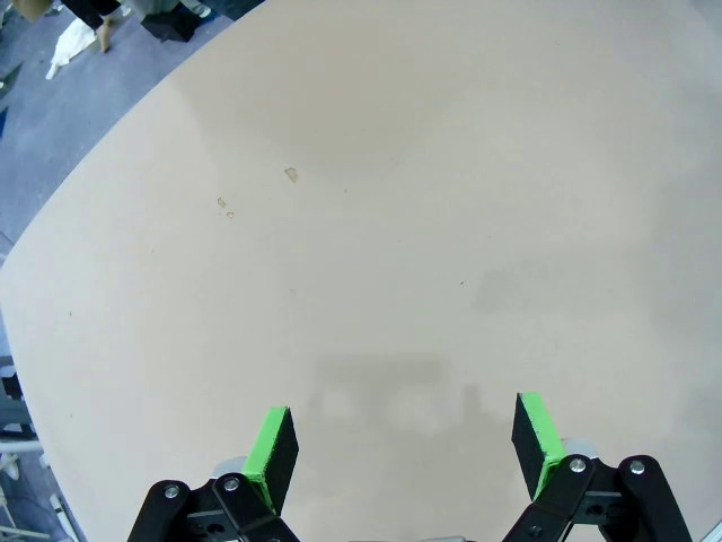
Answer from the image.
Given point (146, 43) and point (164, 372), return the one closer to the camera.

point (164, 372)

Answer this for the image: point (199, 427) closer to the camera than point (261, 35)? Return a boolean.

true

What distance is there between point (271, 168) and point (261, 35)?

0.137 m

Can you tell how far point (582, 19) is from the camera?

0.244 m

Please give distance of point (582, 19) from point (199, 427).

0.423 m

